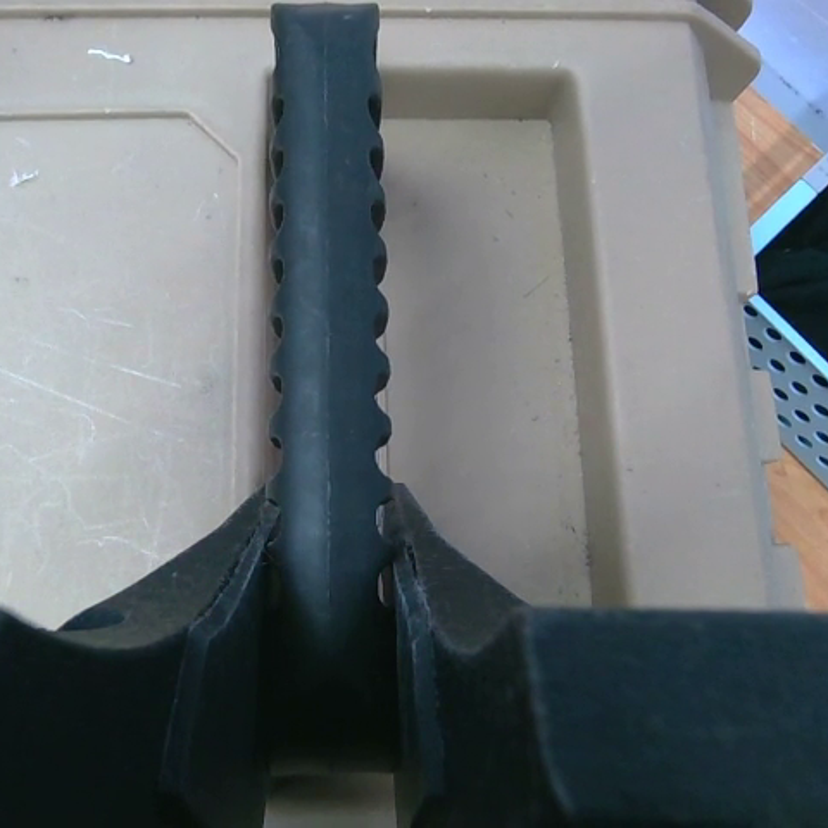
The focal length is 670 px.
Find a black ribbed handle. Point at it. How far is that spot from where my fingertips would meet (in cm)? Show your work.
Where the fingertips would meet: pixel (336, 497), depth ≈ 14.9 cm
Black ribbed handle: pixel (333, 656), depth ≈ 10.1 cm
Forward = object depth - fingertip depth = 10.1 - 14.9 = -4.8 cm
Right of the fingertips ≈ 0.2 cm
Down from the fingertips ≈ 1.8 cm
Total distance = √(forward² + right² + down²) = √((-4.8)² + 0.2² + 1.8²) = 5.1 cm
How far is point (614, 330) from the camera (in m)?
0.161
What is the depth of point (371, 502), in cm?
10.6
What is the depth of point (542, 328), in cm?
17.5
